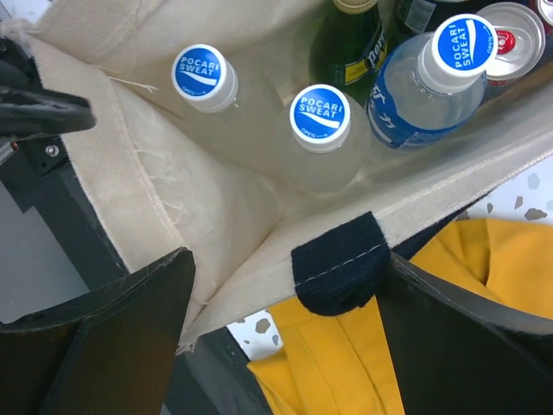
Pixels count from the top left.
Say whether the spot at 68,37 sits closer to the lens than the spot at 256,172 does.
yep

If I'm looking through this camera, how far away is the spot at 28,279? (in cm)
41.4 centimeters

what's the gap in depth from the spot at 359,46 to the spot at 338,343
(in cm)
8.6 centimeters

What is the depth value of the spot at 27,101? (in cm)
7.2 centimeters

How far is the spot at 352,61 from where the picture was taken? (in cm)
24.2 centimeters

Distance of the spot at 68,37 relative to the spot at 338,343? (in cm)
29.8 centimeters

